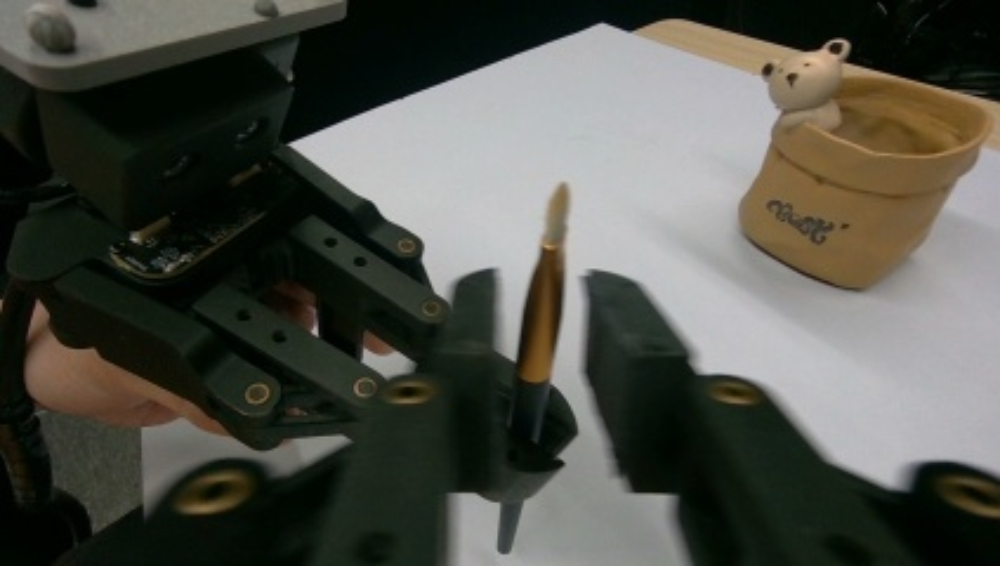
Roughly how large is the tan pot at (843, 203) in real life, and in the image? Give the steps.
True size ≈ 9.9 cm
Edge pixels: (814, 277), (903, 81)
Apparent size = √((903 - 814)² + (277 - 81)²) = 215 px
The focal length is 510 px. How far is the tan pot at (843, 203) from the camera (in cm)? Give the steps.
Distance from the camera = focal length · true size / apparent size = 510 · 9.9 / 215 = 23.5 cm
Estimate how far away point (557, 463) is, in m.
0.10
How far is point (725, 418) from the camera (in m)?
0.06
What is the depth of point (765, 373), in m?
0.23
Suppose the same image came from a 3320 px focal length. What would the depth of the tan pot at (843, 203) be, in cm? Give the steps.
Distance from the camera = focal length · true size / apparent size = 3320 · 9.9 / 215 = 152.9 cm
